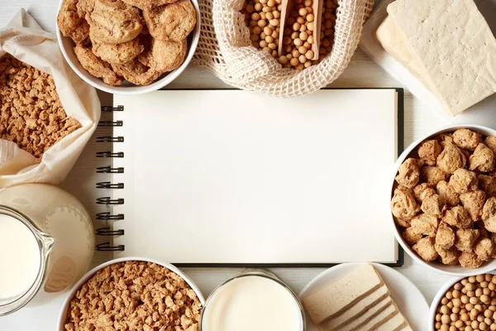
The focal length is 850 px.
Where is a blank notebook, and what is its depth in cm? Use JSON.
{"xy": [255, 176], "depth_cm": 70.3}
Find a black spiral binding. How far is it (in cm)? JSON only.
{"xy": [109, 184], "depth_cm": 70.4}
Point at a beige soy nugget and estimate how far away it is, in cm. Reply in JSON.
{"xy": [116, 50], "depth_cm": 64.3}
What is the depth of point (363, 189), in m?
0.701
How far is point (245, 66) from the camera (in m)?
0.659
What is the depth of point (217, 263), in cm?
70.3
